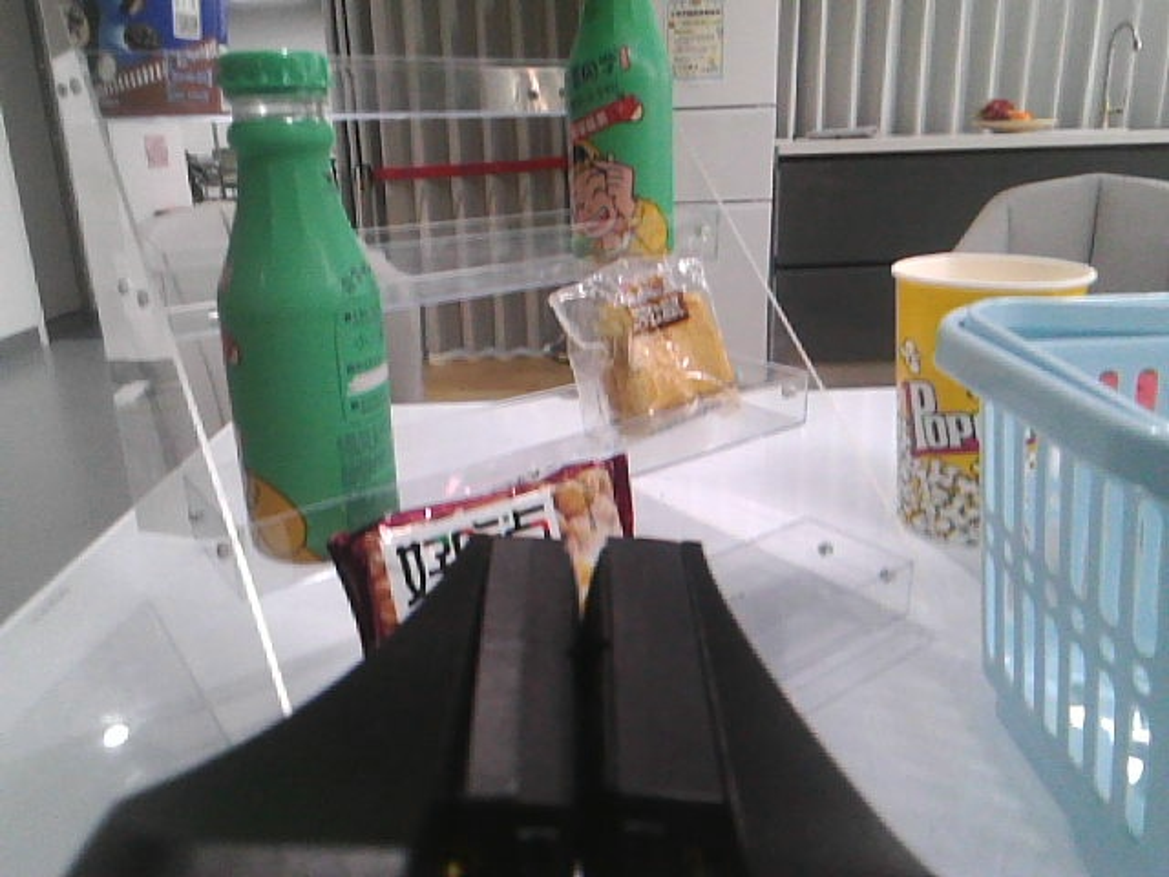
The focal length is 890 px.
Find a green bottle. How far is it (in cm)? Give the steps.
Pixel: (305, 311)
Opposite edges: (219, 315), (379, 291)
Size in pixels = sqrt((379 - 219)^2 + (315 - 291)^2) = 162 px
Physical size: about 6.3 cm
Distance from the camera = focal length * physical size / size in pixels = 890 * 6.3 / 162 = 34.6 cm
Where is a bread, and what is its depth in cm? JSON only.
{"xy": [662, 346], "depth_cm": 50.8}
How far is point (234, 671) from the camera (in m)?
0.48
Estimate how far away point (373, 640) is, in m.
0.35
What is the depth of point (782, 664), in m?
0.47
